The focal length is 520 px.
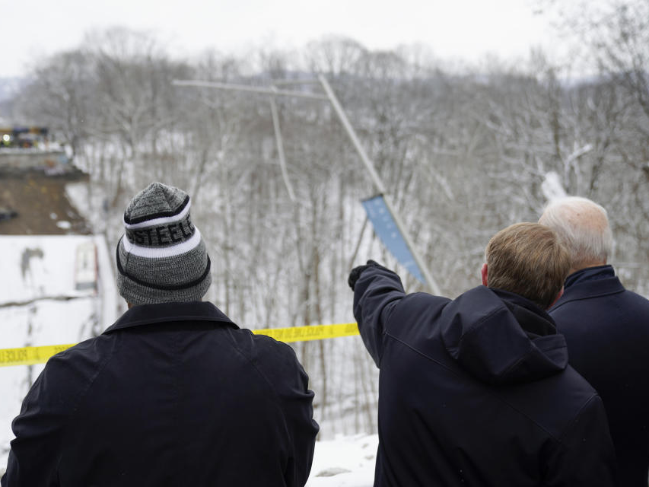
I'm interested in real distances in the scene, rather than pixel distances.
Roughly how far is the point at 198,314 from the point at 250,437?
1.27 feet

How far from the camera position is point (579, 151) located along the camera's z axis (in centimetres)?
1379

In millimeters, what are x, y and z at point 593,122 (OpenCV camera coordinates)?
(8925, -4035, 17565)

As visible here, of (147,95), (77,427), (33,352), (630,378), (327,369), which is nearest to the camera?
(77,427)

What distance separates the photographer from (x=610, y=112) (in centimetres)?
1625

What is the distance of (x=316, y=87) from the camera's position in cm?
3918

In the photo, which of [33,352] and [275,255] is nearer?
[33,352]

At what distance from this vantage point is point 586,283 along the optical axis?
2452 mm

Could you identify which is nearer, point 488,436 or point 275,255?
point 488,436

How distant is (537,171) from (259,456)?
56.3ft

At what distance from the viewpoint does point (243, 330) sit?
1.63 m

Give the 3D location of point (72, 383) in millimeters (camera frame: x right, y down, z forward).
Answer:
(-683, 379, 1399)

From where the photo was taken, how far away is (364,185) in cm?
3389

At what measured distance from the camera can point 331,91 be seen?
7770 mm

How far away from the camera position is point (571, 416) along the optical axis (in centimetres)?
167

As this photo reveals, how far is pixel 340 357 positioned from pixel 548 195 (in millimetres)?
20710

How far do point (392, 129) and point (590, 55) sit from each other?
1577cm

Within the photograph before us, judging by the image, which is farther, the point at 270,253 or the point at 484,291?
the point at 270,253

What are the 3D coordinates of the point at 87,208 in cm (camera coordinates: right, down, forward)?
(-2125, -317, 4619)

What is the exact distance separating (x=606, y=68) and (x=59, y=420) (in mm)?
15351

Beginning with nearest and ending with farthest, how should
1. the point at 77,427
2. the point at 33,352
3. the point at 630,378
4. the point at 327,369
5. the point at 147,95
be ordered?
the point at 77,427, the point at 630,378, the point at 33,352, the point at 327,369, the point at 147,95

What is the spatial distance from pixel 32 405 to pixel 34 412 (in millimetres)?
36

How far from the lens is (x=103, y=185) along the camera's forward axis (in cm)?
4297
